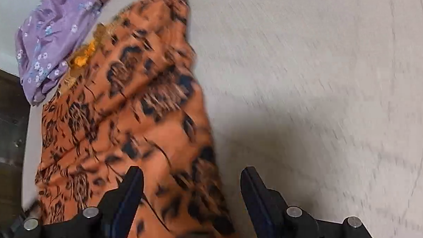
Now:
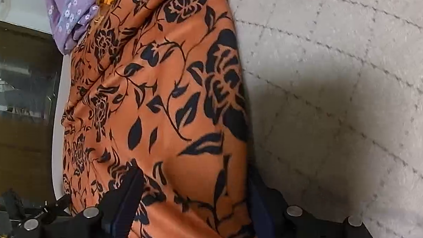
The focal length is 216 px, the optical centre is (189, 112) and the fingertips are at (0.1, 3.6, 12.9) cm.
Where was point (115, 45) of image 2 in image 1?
[90, 122]
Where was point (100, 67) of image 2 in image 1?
[75, 139]
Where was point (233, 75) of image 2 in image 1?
[215, 190]
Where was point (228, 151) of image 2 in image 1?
out of view
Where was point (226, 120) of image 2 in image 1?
[212, 222]
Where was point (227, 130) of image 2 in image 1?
[214, 229]
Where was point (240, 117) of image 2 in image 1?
[224, 220]
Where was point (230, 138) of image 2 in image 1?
[217, 235]
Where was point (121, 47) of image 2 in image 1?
[96, 125]
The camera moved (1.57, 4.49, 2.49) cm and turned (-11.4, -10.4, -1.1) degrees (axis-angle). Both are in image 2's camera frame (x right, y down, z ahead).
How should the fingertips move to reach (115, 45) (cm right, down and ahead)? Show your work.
Same point in image 1: (90, 122)
Lens distortion: too large to triangulate
Depth: about 28.7 cm
Right of the camera: about -10.8 cm
Down from the camera: about -9.7 cm
Offset = (right, down, depth) - fingertips = (-10.8, -9.7, 28.7) - (0.1, 3.6, 12.9) = (-10.9, -13.3, 15.8) cm
Between the fingers? no
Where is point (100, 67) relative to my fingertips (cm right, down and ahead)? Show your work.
Same point in image 1: (75, 139)
Lens distortion: too large to triangulate
Depth: about 32.6 cm
Right of the camera: about -14.7 cm
Down from the camera: about -7.4 cm
Offset = (right, down, depth) - fingertips = (-14.7, -7.4, 32.6) - (0.1, 3.6, 12.9) = (-14.8, -11.0, 19.7) cm
Between the fingers? no
